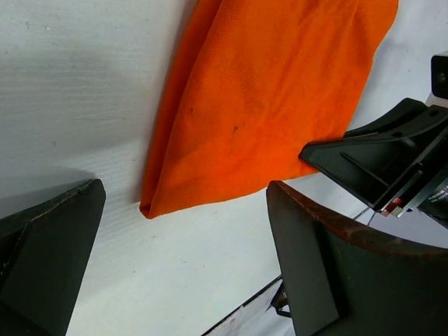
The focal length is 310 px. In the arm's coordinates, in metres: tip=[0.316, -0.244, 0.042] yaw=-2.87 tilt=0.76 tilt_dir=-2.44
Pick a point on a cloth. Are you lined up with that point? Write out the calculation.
Cloth: pixel (282, 36)
Where the gripper would land if lowered vertically: (159, 168)
Error right in the picture ≈ 0.084 m
Error up in the picture ≈ 0.056 m
Picture right, in the arm's axes = (cos(yaw), sin(yaw)) = (cos(-2.87), sin(-2.87)) = (-0.963, -0.268)
Picture up, in the arm's axes = (-sin(yaw), cos(yaw)) = (0.268, -0.963)
Move = error right × picture right + error up × picture up = 0.084 × (-0.963, -0.268) + 0.056 × (0.268, -0.963) = (-0.066, -0.076) m
Goal = tip + move = (0.316, -0.244) + (-0.066, -0.076) = (0.250, -0.320) m
Length of the move = √((-0.066)² + (-0.076)²) = 0.101 m
Lined up (within 0.02 m)? 0.101 ≥ 0.02, so no
